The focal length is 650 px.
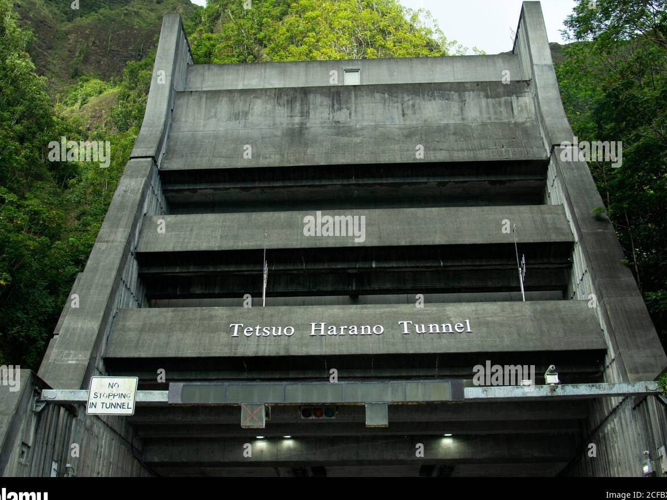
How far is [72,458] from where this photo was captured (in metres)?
17.1

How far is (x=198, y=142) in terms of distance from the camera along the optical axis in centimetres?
2774

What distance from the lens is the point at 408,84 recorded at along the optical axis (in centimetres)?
2863

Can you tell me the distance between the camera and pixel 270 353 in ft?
65.5

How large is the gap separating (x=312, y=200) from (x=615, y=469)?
51.7 ft

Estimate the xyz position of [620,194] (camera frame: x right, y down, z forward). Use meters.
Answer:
(10.23, -1.99, 23.20)

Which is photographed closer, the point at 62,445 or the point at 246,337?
the point at 62,445

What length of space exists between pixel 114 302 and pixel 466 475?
1453 centimetres

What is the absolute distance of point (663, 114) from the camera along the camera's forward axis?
19.2 m

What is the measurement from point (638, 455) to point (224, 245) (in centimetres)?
1459

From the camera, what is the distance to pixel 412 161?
26142mm

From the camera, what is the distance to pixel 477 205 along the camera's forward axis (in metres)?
27.8

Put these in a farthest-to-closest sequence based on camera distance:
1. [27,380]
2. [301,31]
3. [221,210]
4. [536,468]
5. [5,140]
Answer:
1. [301,31]
2. [5,140]
3. [221,210]
4. [536,468]
5. [27,380]

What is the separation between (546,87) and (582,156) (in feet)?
14.4

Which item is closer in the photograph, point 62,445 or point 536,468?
point 62,445

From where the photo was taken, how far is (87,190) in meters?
44.4

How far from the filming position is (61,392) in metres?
16.6

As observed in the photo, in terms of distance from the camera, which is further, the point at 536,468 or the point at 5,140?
the point at 5,140

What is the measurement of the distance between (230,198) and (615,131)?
50.3ft

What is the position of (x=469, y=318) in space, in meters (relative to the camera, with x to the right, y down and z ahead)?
(4.28, 2.17, 20.45)

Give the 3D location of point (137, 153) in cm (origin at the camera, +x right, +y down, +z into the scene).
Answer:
(-790, -388, 2621)

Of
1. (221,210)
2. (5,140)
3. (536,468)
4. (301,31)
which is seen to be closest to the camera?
(536,468)

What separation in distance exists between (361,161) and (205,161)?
640 cm
